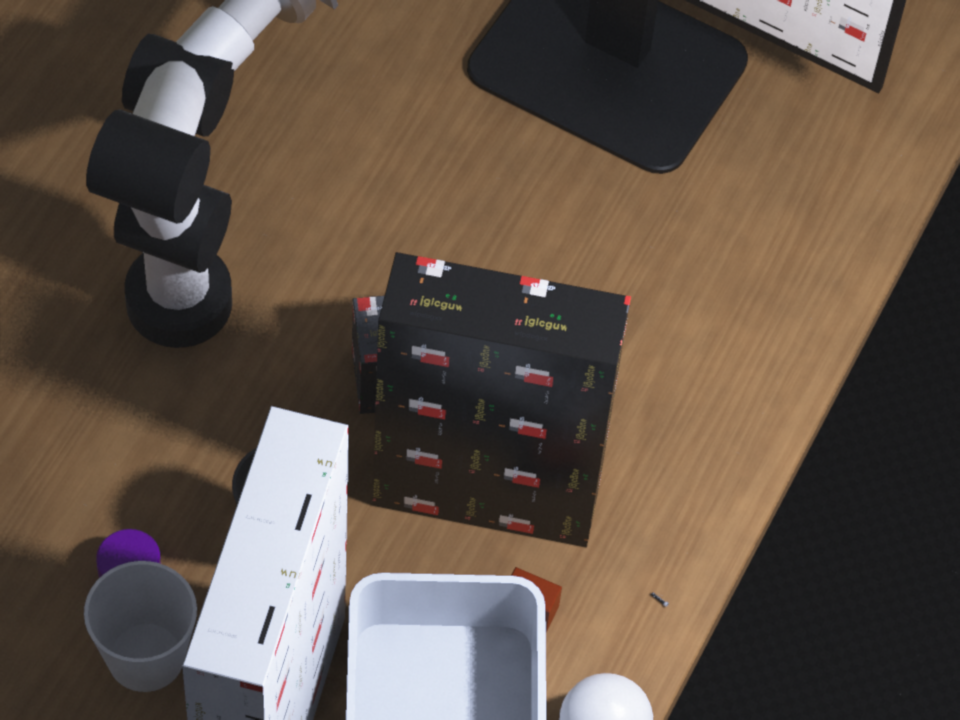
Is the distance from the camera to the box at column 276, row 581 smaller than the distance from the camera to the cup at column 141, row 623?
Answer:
yes
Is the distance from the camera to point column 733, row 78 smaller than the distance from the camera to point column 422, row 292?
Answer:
no
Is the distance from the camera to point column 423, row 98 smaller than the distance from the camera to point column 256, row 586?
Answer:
no
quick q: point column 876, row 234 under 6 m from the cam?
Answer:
yes
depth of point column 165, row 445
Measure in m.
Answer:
2.52
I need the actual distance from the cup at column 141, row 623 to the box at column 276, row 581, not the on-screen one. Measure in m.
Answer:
0.35
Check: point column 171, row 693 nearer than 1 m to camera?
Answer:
no
